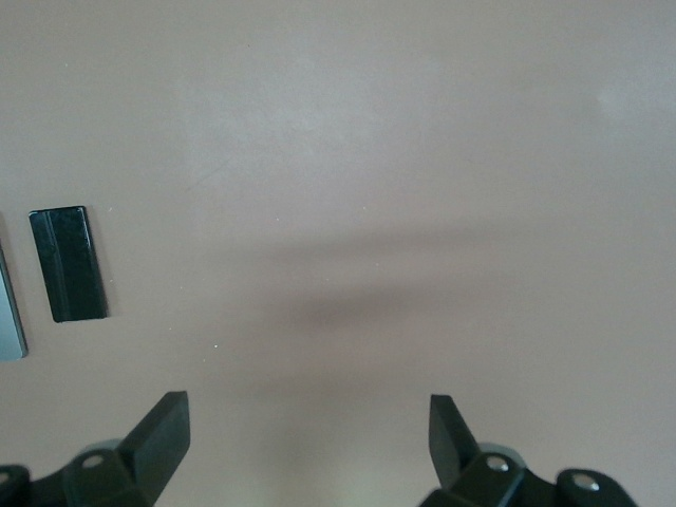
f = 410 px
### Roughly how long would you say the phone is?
Roughly 15.7 cm.

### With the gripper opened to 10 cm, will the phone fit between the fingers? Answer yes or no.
Yes.

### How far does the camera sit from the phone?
Roughly 56.1 cm.

